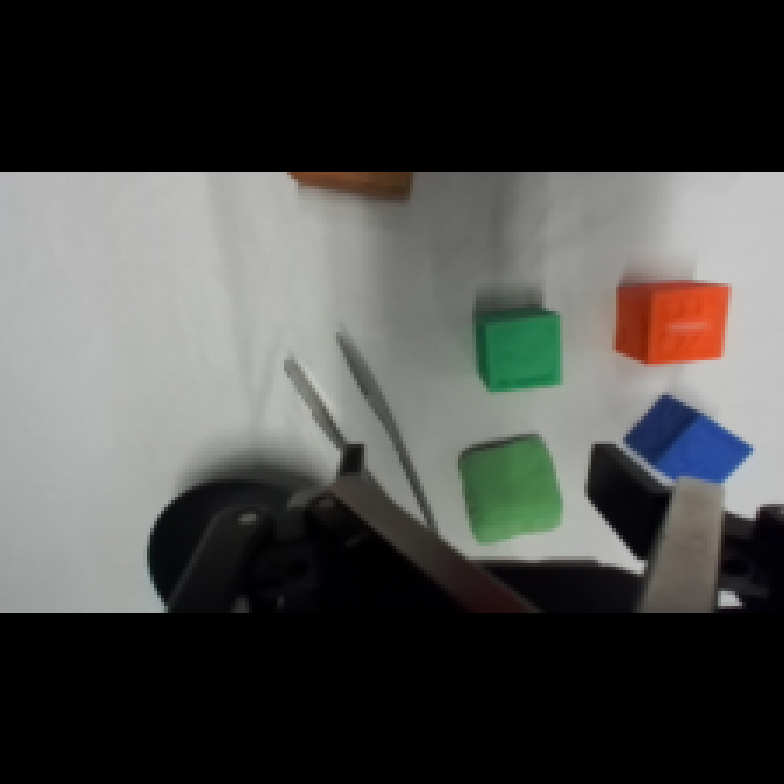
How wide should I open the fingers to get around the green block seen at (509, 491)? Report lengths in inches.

I'd put it at 3.2 inches.

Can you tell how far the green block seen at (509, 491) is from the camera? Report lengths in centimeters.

It's roughly 38.4 centimeters from the lens.

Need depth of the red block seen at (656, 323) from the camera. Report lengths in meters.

I'd say 0.316 meters.

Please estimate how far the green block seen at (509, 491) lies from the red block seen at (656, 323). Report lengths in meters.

It's about 0.181 meters.

